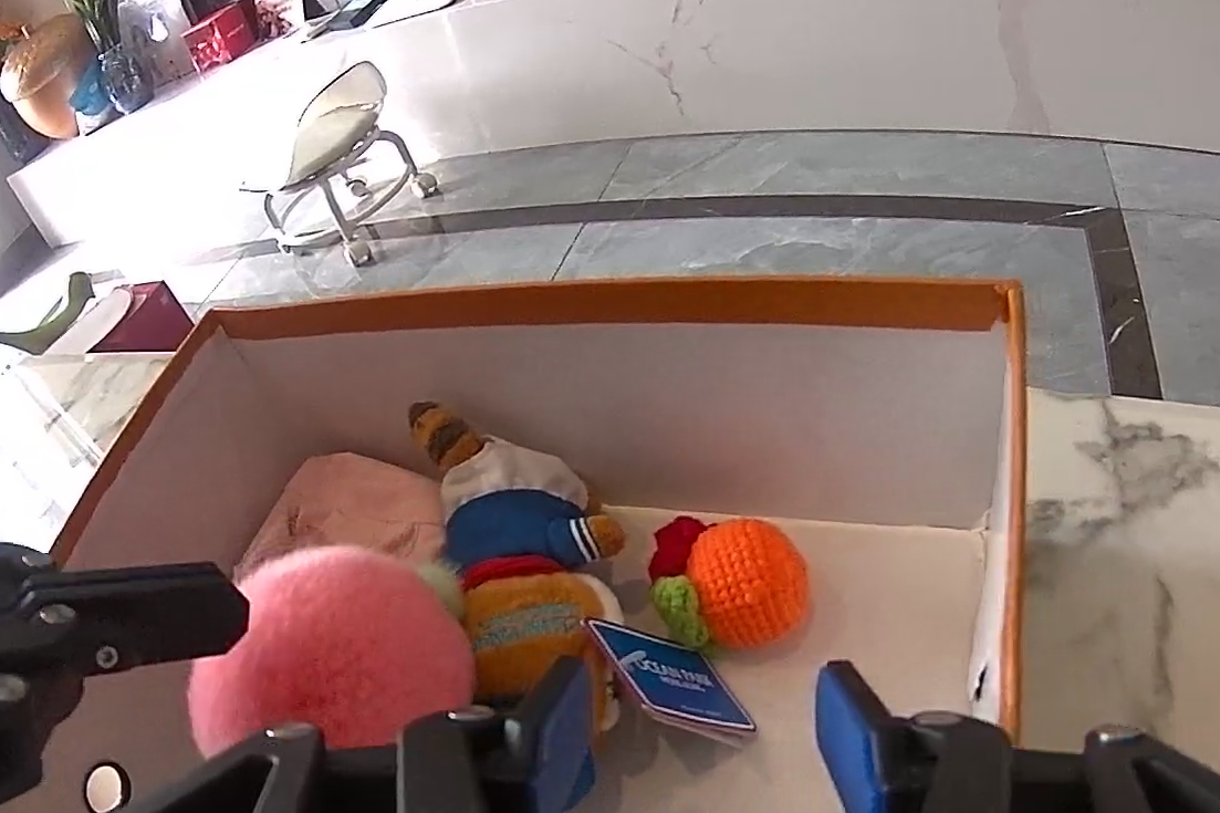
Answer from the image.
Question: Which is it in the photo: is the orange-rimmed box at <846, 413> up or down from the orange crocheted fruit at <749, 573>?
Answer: Up

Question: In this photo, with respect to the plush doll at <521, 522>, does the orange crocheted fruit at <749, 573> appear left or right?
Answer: Right

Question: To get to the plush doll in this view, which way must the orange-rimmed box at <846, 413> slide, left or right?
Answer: Left

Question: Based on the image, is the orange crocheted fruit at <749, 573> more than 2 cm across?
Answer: Yes

